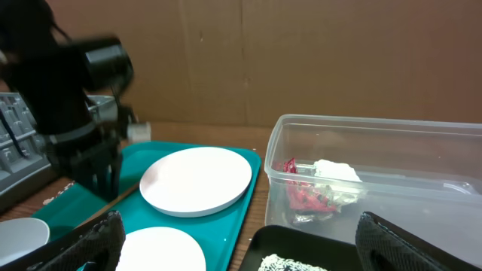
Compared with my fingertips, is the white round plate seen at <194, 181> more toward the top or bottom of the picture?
top

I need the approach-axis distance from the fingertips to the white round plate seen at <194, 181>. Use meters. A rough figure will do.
0.27 m

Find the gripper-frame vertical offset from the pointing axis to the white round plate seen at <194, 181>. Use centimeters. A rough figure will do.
down 18 cm

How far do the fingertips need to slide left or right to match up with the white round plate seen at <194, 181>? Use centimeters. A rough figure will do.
left 8 cm

